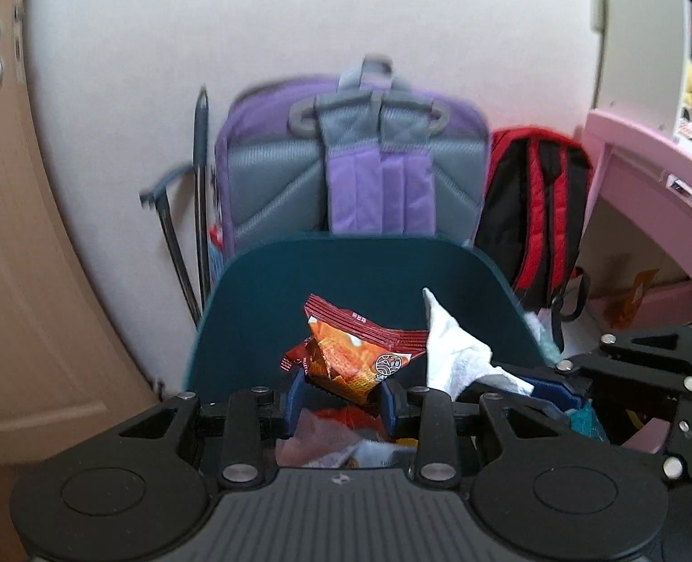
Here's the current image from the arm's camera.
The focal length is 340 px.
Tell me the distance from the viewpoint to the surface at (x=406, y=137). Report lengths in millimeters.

Around 286 millimeters.

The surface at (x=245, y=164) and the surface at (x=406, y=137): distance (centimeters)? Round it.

Straight line: 15 centimeters.

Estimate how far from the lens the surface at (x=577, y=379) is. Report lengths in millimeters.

Maybe 115 millimeters.

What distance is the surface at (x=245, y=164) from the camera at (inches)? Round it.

Approximately 11 inches.

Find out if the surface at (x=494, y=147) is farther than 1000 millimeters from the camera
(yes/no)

no

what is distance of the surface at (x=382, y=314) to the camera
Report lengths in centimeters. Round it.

Its depth is about 34 centimeters.

